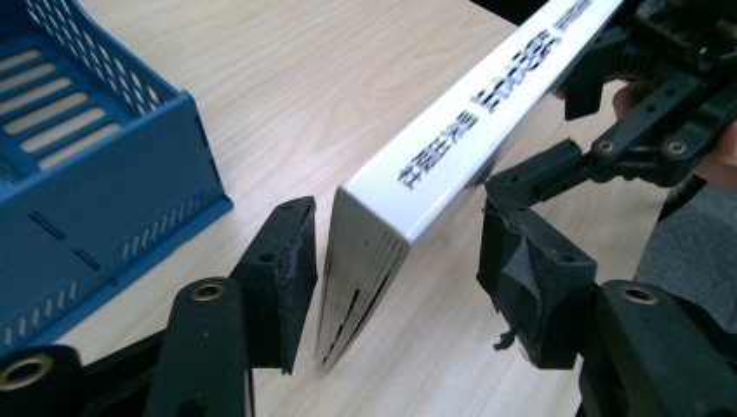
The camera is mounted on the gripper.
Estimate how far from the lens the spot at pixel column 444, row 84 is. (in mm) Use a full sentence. The range from the camera to the spot at pixel column 444, row 84 is 361 millimeters.
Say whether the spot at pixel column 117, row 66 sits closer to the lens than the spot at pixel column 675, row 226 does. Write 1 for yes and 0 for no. 1
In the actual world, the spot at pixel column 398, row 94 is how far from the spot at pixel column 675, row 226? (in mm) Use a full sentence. A straight line from the spot at pixel column 398, row 94 to the spot at pixel column 675, row 226 would be 1165 millimeters long.
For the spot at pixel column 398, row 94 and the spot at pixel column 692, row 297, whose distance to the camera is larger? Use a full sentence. Checking the spot at pixel column 398, row 94 against the spot at pixel column 692, row 297, the farther from the camera turns out to be the spot at pixel column 692, row 297.
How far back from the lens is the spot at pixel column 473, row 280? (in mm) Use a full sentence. The camera sees the spot at pixel column 473, row 280 at a depth of 256 millimeters.
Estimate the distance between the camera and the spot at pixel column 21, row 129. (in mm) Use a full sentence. The depth of the spot at pixel column 21, row 129 is 276 millimeters.
